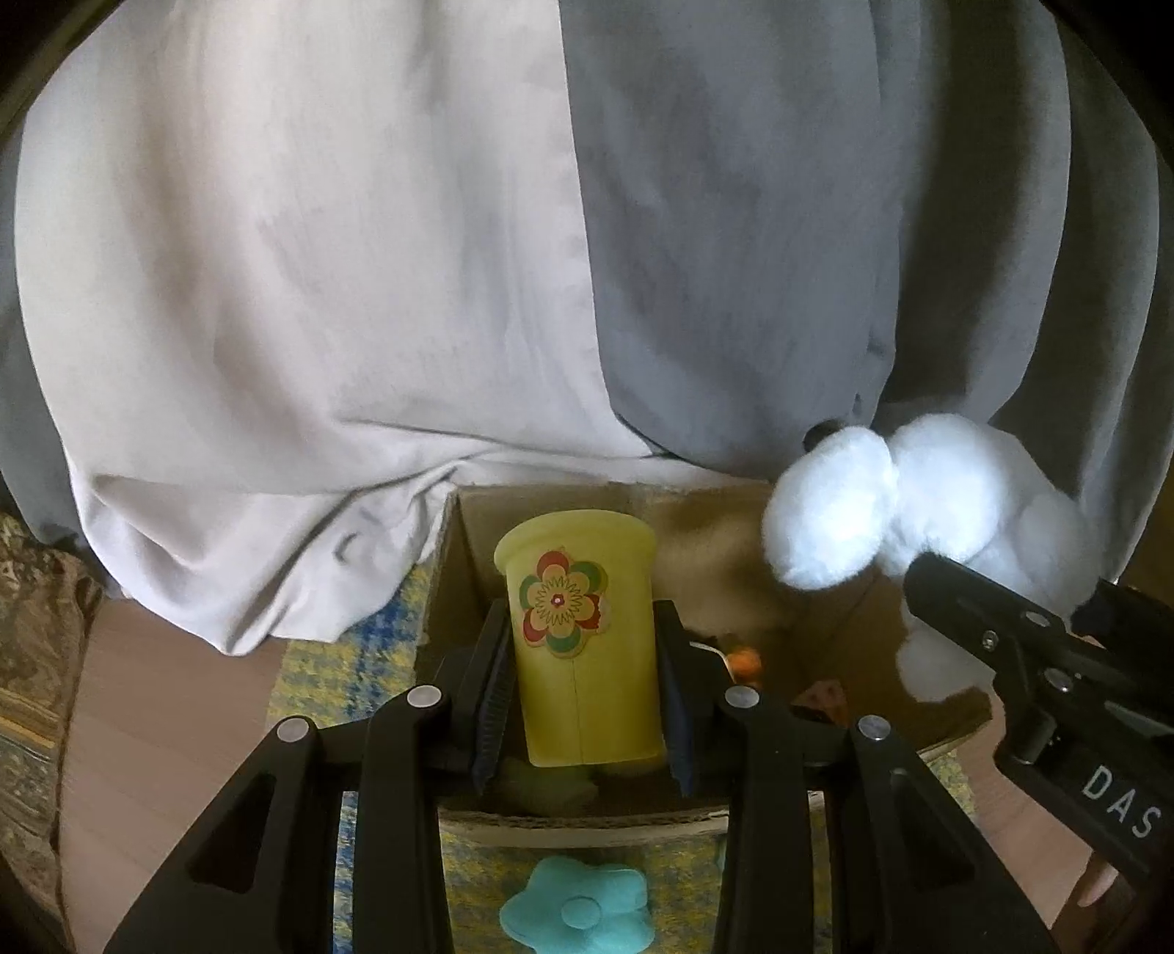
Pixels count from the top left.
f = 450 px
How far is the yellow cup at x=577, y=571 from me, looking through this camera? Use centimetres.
About 10 cm.
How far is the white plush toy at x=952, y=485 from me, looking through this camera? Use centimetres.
About 9 cm.
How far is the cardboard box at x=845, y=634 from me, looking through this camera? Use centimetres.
About 24 cm.
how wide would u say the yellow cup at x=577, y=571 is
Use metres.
About 0.03 m.
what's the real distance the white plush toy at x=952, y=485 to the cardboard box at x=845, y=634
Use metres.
About 0.19 m.
